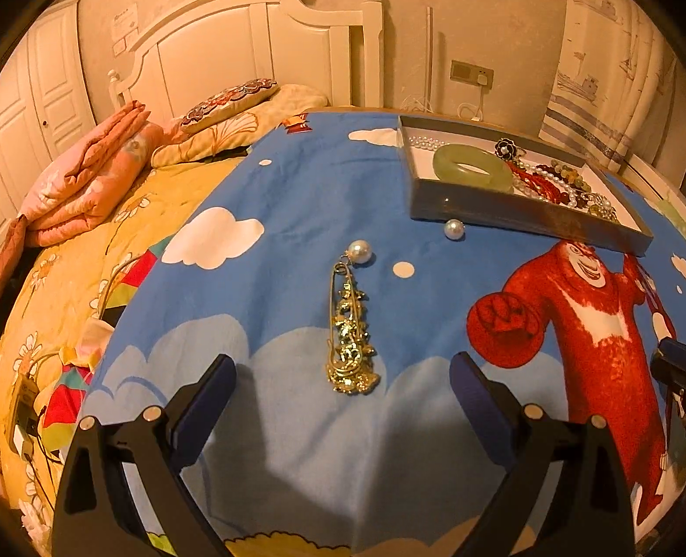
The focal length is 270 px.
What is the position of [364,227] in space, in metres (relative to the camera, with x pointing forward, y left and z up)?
(0.178, -0.014, 0.034)

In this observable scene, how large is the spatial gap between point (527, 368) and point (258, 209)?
0.680 ft

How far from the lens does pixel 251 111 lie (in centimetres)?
68.8

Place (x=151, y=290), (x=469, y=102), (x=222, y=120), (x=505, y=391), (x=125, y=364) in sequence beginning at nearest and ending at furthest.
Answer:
(x=505, y=391) < (x=125, y=364) < (x=151, y=290) < (x=222, y=120) < (x=469, y=102)

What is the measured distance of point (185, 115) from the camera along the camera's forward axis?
2.365 ft

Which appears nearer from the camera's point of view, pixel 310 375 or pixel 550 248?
pixel 310 375

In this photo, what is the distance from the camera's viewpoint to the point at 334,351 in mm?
120

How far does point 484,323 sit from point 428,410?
5.7 cm

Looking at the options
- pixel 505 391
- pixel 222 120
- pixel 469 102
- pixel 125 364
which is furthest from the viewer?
pixel 469 102

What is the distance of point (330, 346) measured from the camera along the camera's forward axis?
0.398 ft

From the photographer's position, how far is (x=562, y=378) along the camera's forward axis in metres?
0.100

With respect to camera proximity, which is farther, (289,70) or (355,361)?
(289,70)

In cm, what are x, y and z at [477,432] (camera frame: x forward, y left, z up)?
(7.7, -4.9, -5.5)

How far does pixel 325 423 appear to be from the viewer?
100 millimetres

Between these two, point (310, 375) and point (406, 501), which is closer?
point (406, 501)

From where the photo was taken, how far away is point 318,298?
0.465 feet

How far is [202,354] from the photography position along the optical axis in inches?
4.74

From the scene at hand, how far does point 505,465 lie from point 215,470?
110mm

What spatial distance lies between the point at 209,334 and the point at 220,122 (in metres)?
0.850

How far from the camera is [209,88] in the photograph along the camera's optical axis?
3.015 feet

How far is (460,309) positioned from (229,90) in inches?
43.93

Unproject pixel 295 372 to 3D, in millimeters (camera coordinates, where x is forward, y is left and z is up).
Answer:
(115, 21, -42)

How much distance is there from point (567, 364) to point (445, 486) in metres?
0.094
